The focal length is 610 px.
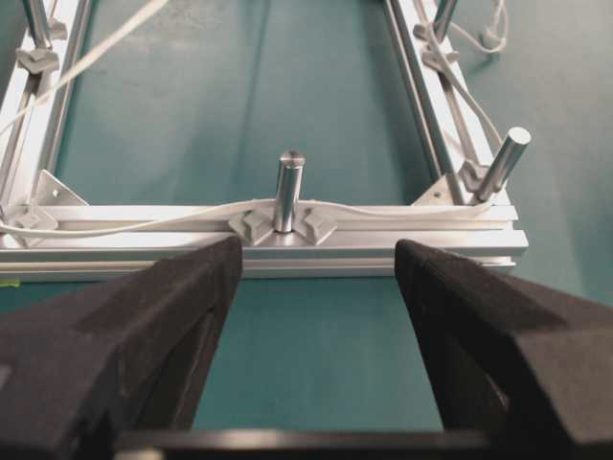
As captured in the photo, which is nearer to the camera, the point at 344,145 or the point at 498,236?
the point at 498,236

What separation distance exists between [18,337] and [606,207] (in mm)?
411

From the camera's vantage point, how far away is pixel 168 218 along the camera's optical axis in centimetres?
32.2

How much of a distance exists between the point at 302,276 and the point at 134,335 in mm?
257

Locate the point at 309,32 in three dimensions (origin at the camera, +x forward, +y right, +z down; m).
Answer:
(0.501, 0.012, -0.160)

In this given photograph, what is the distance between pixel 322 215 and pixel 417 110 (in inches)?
5.87

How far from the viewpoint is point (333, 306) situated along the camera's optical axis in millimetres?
341

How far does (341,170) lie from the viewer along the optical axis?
1.338 feet

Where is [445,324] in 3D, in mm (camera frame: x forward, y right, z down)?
(127, 31, 20)

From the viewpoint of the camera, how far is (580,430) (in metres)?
0.076

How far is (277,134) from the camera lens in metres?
0.422

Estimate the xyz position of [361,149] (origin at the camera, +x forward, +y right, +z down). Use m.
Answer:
(0.422, 0.046, -0.053)

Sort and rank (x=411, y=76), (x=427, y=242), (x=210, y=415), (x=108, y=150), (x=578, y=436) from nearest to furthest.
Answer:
(x=578, y=436) < (x=210, y=415) < (x=427, y=242) < (x=108, y=150) < (x=411, y=76)

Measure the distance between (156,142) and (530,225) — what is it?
0.251 metres

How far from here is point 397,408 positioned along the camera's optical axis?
0.308m

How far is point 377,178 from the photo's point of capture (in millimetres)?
406

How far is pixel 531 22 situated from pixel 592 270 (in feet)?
0.896

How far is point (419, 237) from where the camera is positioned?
13.52 inches

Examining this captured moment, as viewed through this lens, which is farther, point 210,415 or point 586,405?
point 210,415

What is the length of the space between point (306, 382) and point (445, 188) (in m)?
0.151

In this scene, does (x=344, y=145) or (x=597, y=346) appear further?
(x=344, y=145)

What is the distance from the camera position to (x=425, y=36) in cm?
45.6

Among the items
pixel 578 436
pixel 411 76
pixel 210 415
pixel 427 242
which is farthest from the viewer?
pixel 411 76
